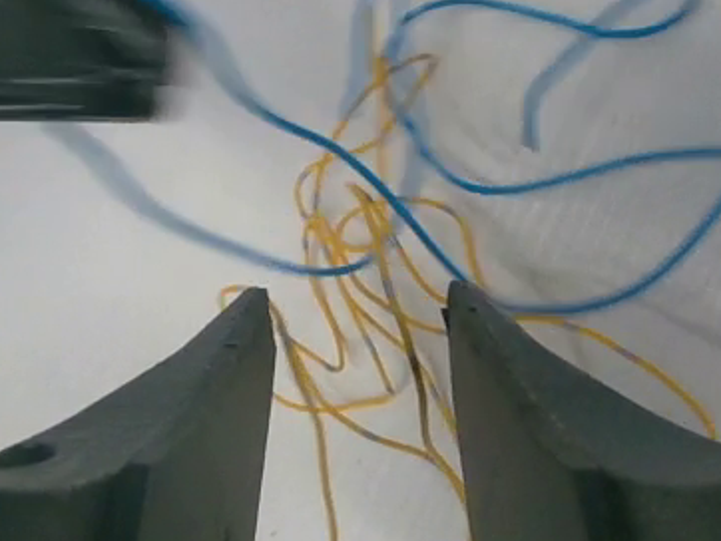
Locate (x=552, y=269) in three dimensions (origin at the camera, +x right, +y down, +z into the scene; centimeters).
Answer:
(4.5, 0.0, 18.2)

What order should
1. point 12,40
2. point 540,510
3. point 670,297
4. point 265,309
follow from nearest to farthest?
point 540,510 < point 12,40 < point 265,309 < point 670,297

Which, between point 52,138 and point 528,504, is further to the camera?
point 52,138

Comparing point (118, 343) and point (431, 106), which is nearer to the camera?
point (431, 106)

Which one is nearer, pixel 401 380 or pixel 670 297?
pixel 670 297

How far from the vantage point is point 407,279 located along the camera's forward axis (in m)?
0.202

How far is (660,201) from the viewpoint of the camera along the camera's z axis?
16.9cm

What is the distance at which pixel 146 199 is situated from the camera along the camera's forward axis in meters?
0.256

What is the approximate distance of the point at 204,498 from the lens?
85mm

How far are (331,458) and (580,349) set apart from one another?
0.245 ft

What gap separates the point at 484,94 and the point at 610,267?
0.175 feet

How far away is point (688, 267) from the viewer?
0.543 ft

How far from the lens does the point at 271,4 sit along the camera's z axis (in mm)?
231

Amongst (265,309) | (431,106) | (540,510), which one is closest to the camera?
(540,510)

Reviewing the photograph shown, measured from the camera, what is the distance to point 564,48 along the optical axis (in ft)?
0.596

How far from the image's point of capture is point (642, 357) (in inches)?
6.69

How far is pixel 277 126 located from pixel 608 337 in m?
0.112

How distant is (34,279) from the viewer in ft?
0.937

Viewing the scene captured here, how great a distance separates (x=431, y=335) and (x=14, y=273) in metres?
0.176

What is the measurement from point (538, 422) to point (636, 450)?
0.49 inches

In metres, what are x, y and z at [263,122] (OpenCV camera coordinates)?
(-0.029, -0.045, 0.231)

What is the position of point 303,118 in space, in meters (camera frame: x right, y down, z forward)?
(-0.016, -0.044, 0.223)

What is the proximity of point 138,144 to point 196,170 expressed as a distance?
0.029 m
